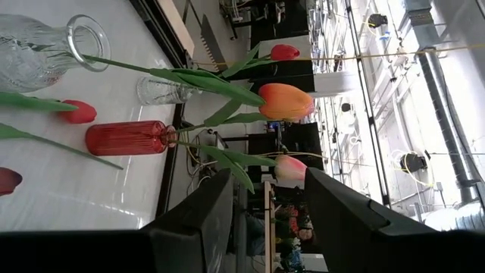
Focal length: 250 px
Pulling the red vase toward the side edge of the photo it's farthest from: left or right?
right
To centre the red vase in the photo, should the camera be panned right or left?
left
